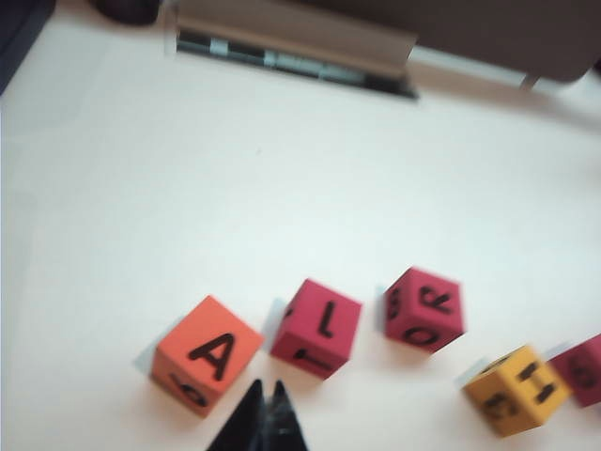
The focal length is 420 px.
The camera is 32.3 cm above the table.
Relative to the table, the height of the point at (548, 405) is 5.1 cm.
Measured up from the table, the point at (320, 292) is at 5.1 cm.
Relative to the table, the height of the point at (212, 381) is 5.1 cm.
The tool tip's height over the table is 22.7 cm.
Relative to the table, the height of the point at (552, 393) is 5.1 cm.
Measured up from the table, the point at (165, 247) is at 0.0 cm.
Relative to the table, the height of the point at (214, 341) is 5.1 cm.
